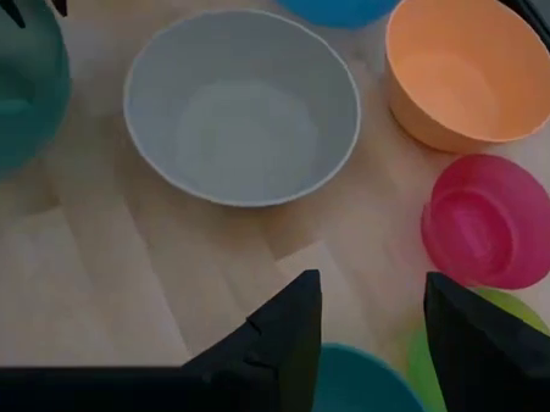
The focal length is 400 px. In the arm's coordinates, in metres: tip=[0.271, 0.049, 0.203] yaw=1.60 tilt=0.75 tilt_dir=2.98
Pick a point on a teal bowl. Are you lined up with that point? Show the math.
Teal bowl: pixel (357, 396)
Spot straight below the gripper: (296, 345)
Gap right in the image: about 0.039 m
Gap up in the image: about -0.035 m
Image right, in the arm's axes = (cos(yaw), sin(yaw)) = (cos(1.60), sin(1.60)) = (-0.029, 1.000)
Image up, in the arm's axes = (-sin(yaw), cos(yaw)) = (-1.000, -0.029)
Move = gap right * image right + gap up * image up = 0.039 * (-0.029, 1.000) + (-0.035) * (-1.000, -0.029) = (0.034, 0.040) m
Target = tip + move = (0.271, 0.049) + (0.034, 0.040) = (0.305, 0.089) m
Length of the move = sqrt(0.034^2 + 0.040^2) = 0.052 m
Lined up (within 0.02 m)? 0.052 >= 0.02, so no
